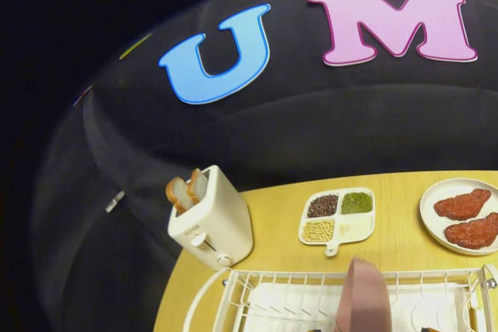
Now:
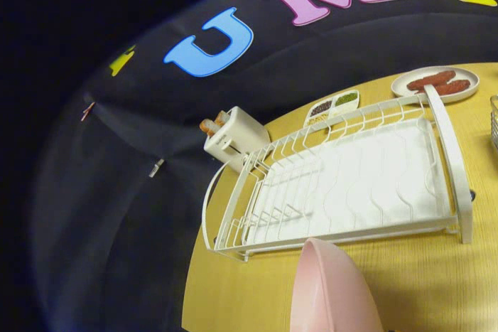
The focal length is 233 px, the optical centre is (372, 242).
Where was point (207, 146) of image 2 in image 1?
[173, 233]
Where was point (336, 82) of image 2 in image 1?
[345, 164]
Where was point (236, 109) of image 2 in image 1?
[215, 173]
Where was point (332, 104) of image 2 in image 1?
[338, 204]
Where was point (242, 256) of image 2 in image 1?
out of view
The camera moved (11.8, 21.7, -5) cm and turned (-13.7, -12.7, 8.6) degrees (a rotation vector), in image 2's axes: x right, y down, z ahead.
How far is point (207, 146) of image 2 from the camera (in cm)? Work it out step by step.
Same point in image 1: (173, 233)
Lens distortion: too large to triangulate
Estimated depth ≈ 41.1 cm
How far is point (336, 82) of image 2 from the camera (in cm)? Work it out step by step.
Same point in image 1: (345, 164)
Lens distortion: too large to triangulate
Estimated depth ≈ 56.3 cm
